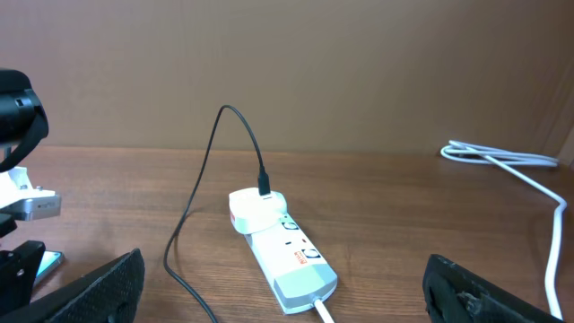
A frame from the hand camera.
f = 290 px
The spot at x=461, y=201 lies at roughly 46.8cm from the camera.
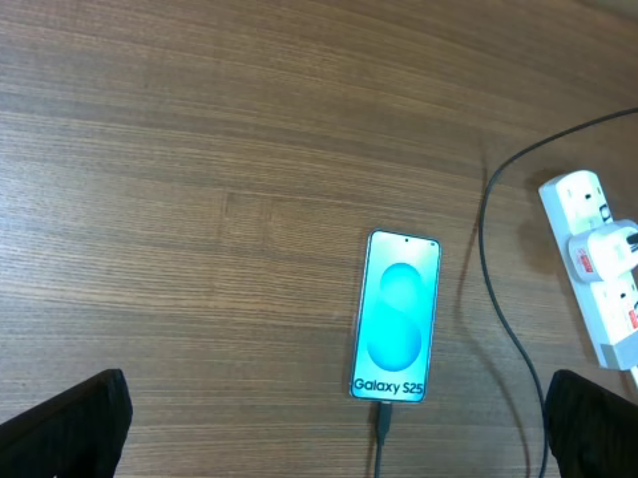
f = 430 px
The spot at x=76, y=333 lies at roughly 32.3cm from the camera.
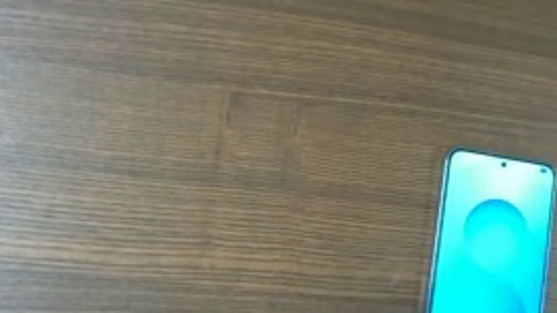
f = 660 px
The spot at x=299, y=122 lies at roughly 36.9cm from the camera.
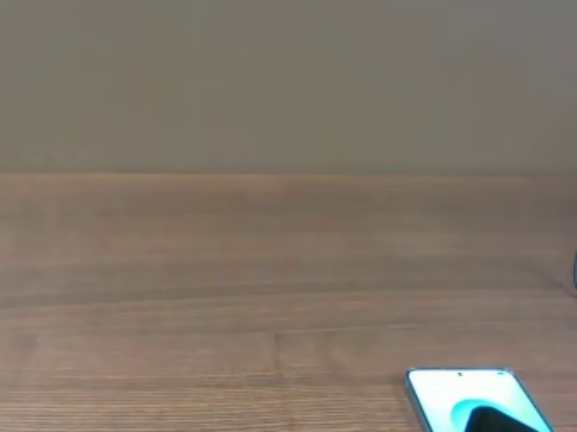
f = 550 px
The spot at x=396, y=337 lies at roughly 40.3cm from the camera.
